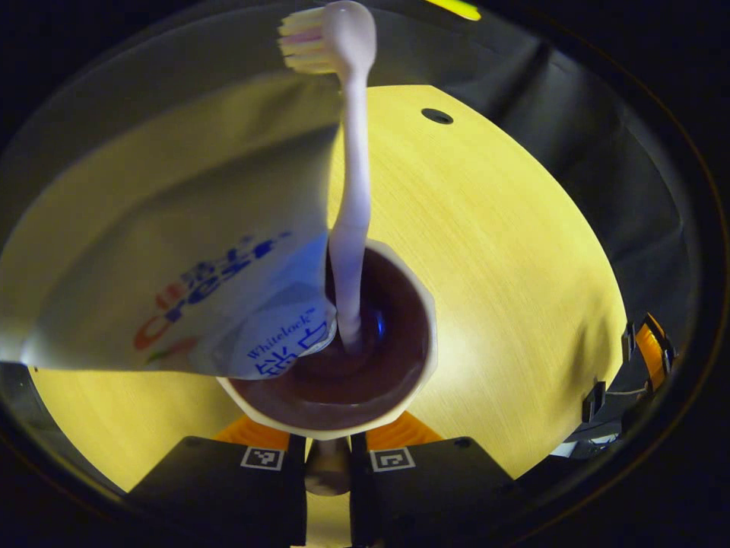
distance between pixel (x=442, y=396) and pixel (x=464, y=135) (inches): 16.5
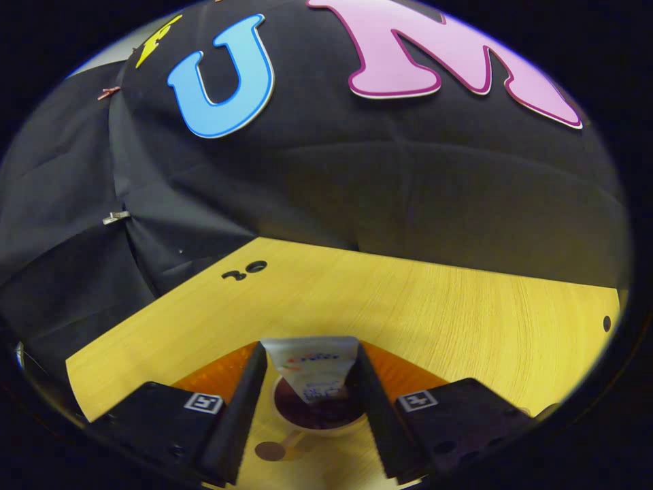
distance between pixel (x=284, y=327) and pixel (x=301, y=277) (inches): 5.5
